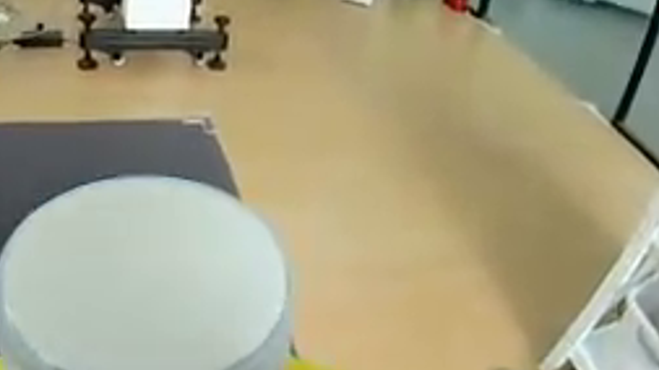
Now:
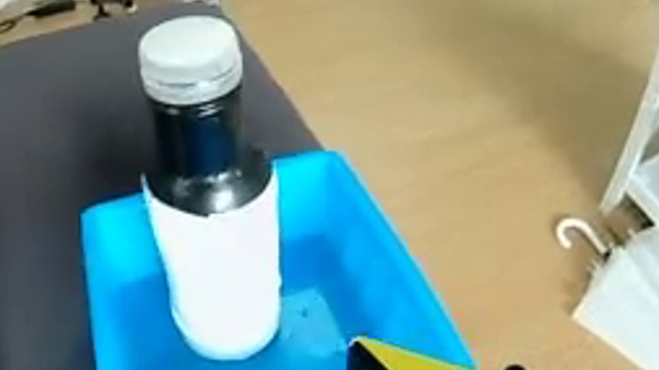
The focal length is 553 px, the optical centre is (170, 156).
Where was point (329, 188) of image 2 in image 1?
out of view
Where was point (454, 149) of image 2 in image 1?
[407, 281]
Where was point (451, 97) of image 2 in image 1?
[416, 226]
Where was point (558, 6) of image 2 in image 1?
[540, 147]
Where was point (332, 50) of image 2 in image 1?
[307, 152]
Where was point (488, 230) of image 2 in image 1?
out of view
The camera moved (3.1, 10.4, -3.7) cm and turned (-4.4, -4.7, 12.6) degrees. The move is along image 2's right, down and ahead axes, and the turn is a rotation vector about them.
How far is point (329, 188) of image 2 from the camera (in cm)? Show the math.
Match in image 1: out of view, so can't triangulate
Depth ≈ 35.0 cm
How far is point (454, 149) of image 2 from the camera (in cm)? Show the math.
Match in image 1: (407, 281)
Lens distortion: too large to triangulate
Depth ≈ 152.9 cm
